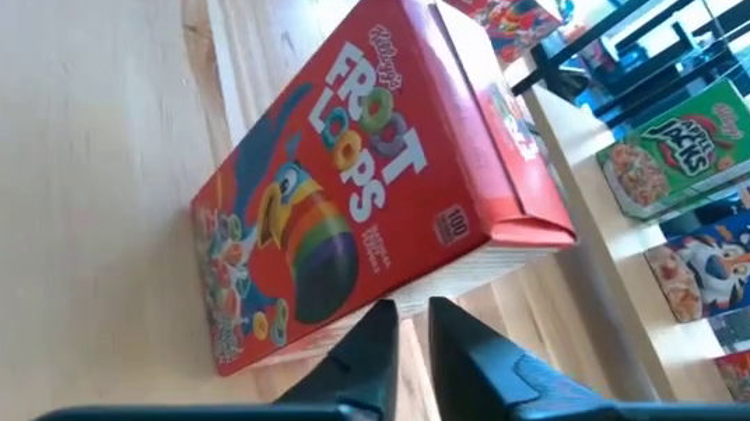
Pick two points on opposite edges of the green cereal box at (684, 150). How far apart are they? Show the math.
Actual span ≈ 7.9 cm
Edge pixels: (666, 113), (705, 192)
Apparent span = √((705 − 666)² + (192 − 113)²) = 88 px
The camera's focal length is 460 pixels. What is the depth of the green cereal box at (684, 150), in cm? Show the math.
Distance from the camera = focal length × actual span ÷ apparent span = 460 × 7.9 ÷ 88 = 41.3 cm
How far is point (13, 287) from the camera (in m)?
0.132
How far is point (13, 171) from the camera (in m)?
0.146
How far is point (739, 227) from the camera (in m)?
0.372
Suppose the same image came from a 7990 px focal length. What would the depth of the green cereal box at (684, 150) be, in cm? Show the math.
Distance from the camera = focal length × actual span ÷ apparent span = 7990 × 7.9 ÷ 88 = 717.3 cm
